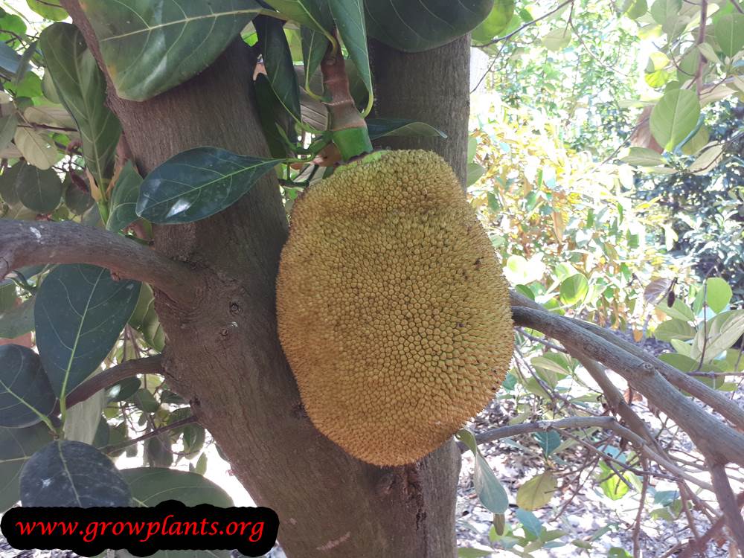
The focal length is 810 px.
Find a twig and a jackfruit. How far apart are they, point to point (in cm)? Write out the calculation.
Twig: pixel (114, 377), depth: about 94.1 cm
Jackfruit: pixel (393, 306), depth: about 87.2 cm
Offset across the image: about 33.2 cm
Depth offset = 94.1 - 87.2 = 6.9 cm
Distance = sqrt(offset across the image^2 + depth offset^2) = sqrt(33.2^2 + 6.9^2) = 33.9 cm
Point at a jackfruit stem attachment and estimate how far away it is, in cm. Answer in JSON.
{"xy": [343, 108], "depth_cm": 93.5}
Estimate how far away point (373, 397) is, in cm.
87.1
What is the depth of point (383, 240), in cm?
89.7
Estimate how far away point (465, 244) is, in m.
0.907
